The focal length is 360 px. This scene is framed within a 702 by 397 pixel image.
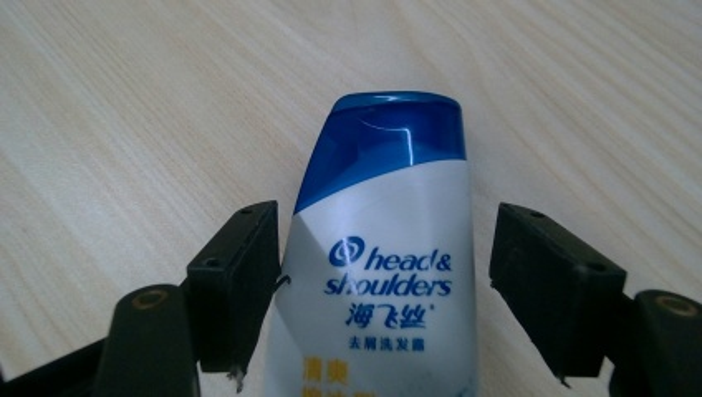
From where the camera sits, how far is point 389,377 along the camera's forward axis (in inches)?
3.39

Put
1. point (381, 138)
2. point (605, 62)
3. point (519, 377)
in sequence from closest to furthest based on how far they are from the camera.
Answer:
1. point (381, 138)
2. point (519, 377)
3. point (605, 62)

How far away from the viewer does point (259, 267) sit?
0.080 meters

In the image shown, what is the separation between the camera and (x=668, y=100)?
0.467 feet

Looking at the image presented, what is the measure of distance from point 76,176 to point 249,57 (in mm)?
79

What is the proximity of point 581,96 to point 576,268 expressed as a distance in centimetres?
10.6

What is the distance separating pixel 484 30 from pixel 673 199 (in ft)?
0.319

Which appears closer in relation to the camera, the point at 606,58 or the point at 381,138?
the point at 381,138

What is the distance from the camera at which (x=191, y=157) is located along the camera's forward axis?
0.135 m

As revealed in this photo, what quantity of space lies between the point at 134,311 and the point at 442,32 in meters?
0.144

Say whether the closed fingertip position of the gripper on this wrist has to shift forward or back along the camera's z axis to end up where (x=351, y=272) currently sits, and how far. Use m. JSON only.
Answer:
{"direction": "back", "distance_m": 0.021}

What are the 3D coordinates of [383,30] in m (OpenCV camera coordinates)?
(0.014, -0.069, 0.146)

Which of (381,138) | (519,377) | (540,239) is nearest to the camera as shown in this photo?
(540,239)

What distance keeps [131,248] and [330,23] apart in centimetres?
11.6

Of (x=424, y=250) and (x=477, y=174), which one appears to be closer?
(x=424, y=250)

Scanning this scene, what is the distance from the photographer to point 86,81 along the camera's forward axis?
0.140 metres

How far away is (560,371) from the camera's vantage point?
71 mm

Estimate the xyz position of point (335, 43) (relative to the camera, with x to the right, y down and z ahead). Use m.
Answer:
(-0.006, -0.063, 0.145)

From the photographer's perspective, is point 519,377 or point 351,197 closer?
point 351,197

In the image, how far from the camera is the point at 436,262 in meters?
0.091

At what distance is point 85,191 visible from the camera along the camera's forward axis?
0.132 metres

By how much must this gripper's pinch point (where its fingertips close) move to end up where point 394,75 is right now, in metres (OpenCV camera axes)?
(0.009, -0.058, 0.030)

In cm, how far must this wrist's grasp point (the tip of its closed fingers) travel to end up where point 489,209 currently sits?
4.8

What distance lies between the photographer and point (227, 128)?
137mm

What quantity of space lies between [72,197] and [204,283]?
102 millimetres

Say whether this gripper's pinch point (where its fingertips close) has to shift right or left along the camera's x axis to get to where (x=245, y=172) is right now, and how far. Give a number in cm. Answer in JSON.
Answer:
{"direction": "left", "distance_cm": 4.8}

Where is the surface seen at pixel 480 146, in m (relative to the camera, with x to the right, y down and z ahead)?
(0.050, -0.020, 0.138)
